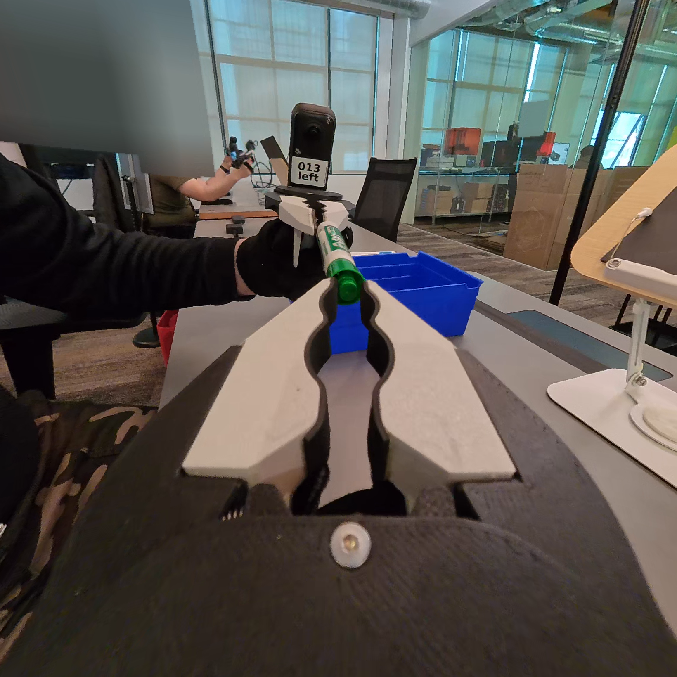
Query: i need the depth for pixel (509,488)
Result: About 62 mm from the camera.
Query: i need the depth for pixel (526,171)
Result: About 3102 mm from the camera.
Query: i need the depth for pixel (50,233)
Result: About 354 mm from the camera.
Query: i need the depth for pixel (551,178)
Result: About 2875 mm from the camera.
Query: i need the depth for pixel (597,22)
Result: About 3799 mm from the camera.
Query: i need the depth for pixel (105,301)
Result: About 408 mm from the camera.
